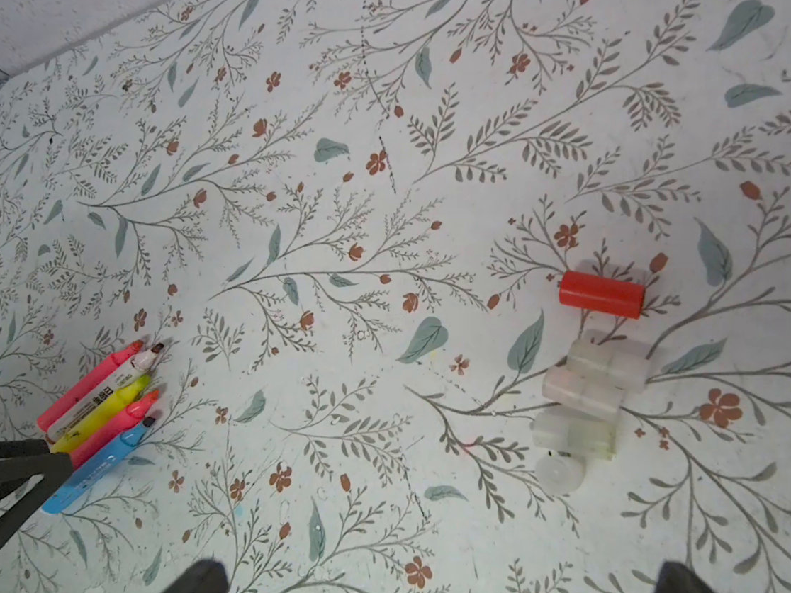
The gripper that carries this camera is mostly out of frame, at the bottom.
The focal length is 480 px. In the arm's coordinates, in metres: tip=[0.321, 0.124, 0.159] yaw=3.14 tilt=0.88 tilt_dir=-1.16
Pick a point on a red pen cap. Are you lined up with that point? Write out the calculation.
Red pen cap: at (595, 292)
Spot straight below the gripper: (574, 528)
Error right in the picture ≈ 0.022 m
Error up in the picture ≈ 0.100 m
Picture right, in the arm's axes = (cos(yaw), sin(yaw)) = (cos(3.14), sin(3.14)) = (-1.000, 0.002)
Picture up, in the arm's axes = (-sin(yaw), cos(yaw)) = (-0.002, -1.000)
Move = error right * picture right + error up * picture up = 0.022 * (-1.000, 0.002) + 0.100 * (-0.002, -1.000) = (-0.022, -0.100) m
Goal = tip + move = (0.321, 0.124) + (-0.022, -0.100) = (0.299, 0.024) m
Distance to move = sqrt((-0.022)^2 + (-0.100)^2) = 0.102 m
Lined up (within 0.02 m)? 0.102 >= 0.02, so no
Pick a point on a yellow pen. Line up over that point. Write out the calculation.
Yellow pen: at (127, 393)
Spot straight below the gripper: (574, 528)
Error right in the picture ≈ -0.319 m
Error up in the picture ≈ 0.080 m
Picture right, in the arm's axes = (cos(yaw), sin(yaw)) = (cos(3.14), sin(3.14)) = (-1.000, 0.002)
Picture up, in the arm's axes = (-sin(yaw), cos(yaw)) = (-0.002, -1.000)
Move = error right * picture right + error up * picture up = -0.319 * (-1.000, 0.002) + 0.080 * (-0.002, -1.000) = (0.319, -0.081) m
Goal = tip + move = (0.321, 0.124) + (0.319, -0.081) = (0.640, 0.043) m
Distance to move = sqrt(0.319^2 + (-0.081)^2) = 0.329 m
Already lined up (within 0.02 m)? 0.329 >= 0.02, so no
